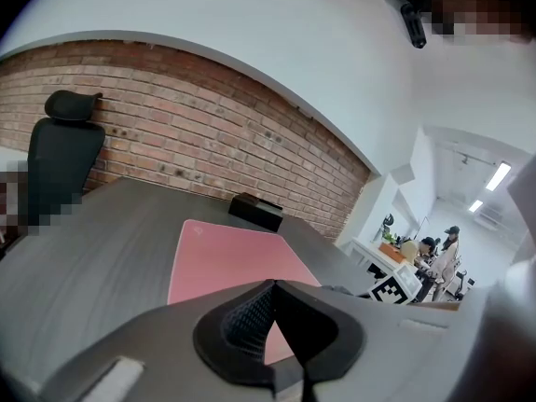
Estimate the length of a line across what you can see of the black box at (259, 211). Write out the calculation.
Actual span ≈ 24.7 cm
Edges: (231, 200), (281, 220)
Apparent span = √((281 − 231)² + (220 − 200)²) = 54 px
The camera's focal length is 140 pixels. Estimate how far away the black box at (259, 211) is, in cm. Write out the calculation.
Depth = focal length × actual span / apparent span = 140 × 24.7 / 54 = 64.0 cm
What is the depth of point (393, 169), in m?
1.043
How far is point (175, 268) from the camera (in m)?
0.253
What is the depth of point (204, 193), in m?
0.721
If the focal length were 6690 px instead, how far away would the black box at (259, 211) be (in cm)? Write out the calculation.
Depth = focal length × actual span / apparent span = 6690 × 24.7 / 54 = 3060.1 cm
